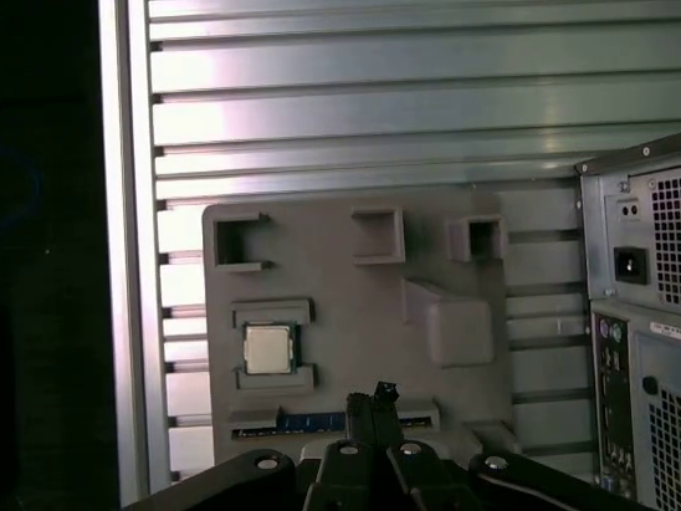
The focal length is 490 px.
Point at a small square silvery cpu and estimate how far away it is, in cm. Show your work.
Position in the image: (269, 342)
Opposite edges: (244, 349), (292, 349)
Size in the image = 292 − 244 = 48 px
Real size ≈ 3.4 cm
Distance = focal length × real size / size in the image = 490 × 3.4 / 48 = 34.7 cm
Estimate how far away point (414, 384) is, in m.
0.36
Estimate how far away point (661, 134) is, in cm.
37.5
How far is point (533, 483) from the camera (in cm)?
10.0
